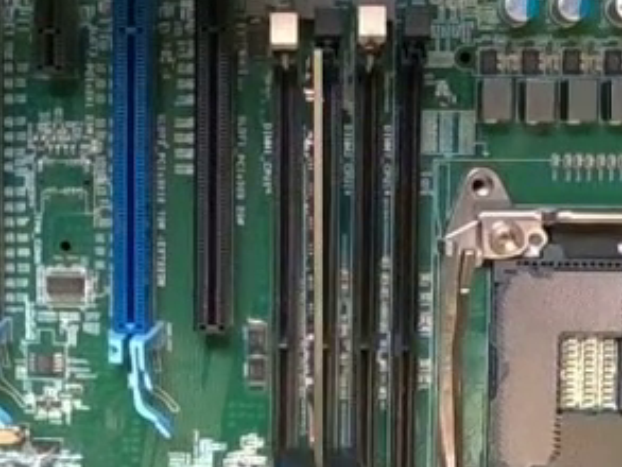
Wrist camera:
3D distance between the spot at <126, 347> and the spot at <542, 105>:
118 mm
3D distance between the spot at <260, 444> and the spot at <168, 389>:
28 mm
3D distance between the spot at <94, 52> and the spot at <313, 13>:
57 mm
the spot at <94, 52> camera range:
210 mm
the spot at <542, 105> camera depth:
207 mm
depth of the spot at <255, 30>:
209 mm
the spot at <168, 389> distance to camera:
221 mm
